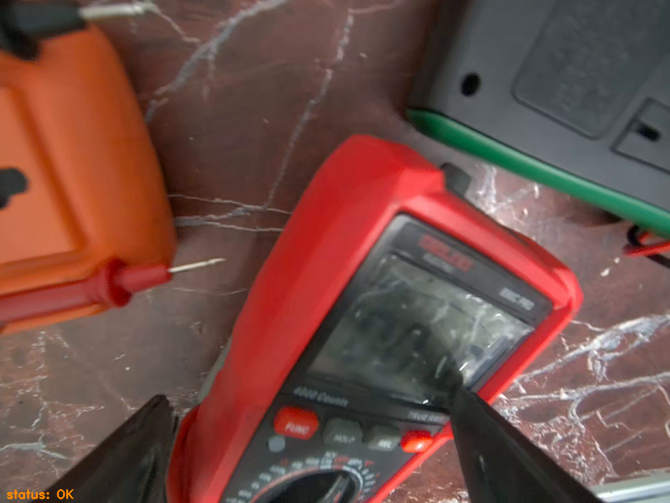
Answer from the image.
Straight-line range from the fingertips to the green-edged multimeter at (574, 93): 11.3 centimeters.
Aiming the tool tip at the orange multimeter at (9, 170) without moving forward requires 7.7 centimeters to the left and 6.9 centimeters up.
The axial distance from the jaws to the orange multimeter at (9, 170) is 1.1 centimeters.
